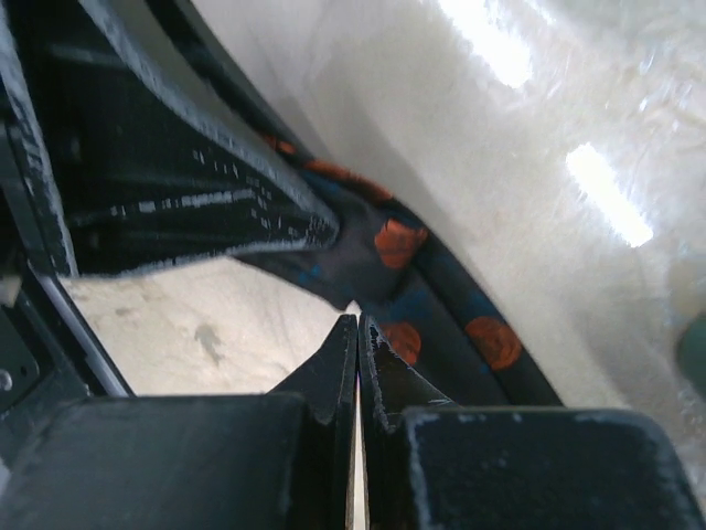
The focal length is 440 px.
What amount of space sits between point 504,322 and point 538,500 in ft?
0.501

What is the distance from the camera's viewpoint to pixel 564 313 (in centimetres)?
16.8

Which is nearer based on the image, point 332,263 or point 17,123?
point 17,123

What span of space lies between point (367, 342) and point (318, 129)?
10.9 centimetres

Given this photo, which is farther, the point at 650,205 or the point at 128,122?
the point at 650,205

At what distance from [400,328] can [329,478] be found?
0.126 meters

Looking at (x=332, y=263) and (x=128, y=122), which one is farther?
(x=332, y=263)

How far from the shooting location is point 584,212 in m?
0.159

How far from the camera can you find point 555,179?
16.0 cm

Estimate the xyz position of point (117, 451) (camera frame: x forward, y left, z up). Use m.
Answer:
(0.031, 0.018, -0.013)

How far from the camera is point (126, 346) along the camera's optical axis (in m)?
0.253

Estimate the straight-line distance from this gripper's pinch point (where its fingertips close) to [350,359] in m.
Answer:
0.046

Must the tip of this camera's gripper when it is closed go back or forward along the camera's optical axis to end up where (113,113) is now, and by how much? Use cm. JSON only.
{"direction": "back", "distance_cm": 5.4}

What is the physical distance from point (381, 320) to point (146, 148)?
0.107 meters

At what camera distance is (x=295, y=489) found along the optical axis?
0.119 ft

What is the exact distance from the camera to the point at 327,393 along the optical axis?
8.2 cm

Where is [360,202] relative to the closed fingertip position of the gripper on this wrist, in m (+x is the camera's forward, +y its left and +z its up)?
(-0.001, -0.001, 0.041)

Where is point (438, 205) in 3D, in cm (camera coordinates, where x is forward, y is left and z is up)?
(17.6, -3.1, 2.7)

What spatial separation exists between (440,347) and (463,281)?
0.092 ft

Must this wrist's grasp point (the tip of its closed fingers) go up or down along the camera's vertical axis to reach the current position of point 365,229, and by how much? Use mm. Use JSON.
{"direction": "up", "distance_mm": 33}

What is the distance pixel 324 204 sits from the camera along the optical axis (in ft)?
0.466

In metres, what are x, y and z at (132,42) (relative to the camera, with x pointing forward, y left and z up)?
(0.079, 0.042, 0.042)

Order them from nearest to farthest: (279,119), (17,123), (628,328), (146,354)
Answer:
1. (17,123)
2. (279,119)
3. (628,328)
4. (146,354)

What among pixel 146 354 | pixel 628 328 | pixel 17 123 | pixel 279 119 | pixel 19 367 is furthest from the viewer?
pixel 19 367

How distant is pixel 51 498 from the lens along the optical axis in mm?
29

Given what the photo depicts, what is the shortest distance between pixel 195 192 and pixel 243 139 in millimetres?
21

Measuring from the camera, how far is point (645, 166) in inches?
5.89
